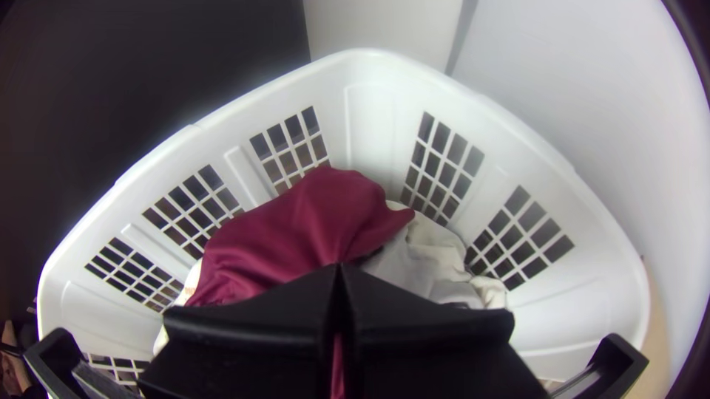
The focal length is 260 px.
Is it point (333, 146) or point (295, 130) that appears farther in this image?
point (333, 146)

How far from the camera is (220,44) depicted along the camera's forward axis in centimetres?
57.8

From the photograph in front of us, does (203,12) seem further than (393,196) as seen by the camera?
Yes

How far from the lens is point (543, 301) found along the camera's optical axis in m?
0.186

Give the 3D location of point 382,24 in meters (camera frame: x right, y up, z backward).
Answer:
(0.102, 0.401, -0.457)

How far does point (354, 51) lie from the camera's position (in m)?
0.260

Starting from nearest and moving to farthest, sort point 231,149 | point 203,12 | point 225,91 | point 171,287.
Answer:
point 231,149 → point 171,287 → point 203,12 → point 225,91

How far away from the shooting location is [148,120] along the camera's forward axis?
1.865 ft

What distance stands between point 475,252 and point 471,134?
0.146 meters

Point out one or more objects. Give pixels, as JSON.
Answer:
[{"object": "bunched maroon cloth", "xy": [296, 233]}]

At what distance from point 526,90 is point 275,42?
74.4 cm

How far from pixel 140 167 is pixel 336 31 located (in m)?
0.654

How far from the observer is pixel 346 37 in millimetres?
596

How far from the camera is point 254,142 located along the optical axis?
0.856 feet

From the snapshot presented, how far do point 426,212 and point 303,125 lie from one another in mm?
195

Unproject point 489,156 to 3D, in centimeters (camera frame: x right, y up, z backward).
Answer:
(14.3, 4.5, -20.6)

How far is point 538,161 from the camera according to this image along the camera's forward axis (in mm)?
161

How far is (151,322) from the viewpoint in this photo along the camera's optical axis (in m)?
0.296
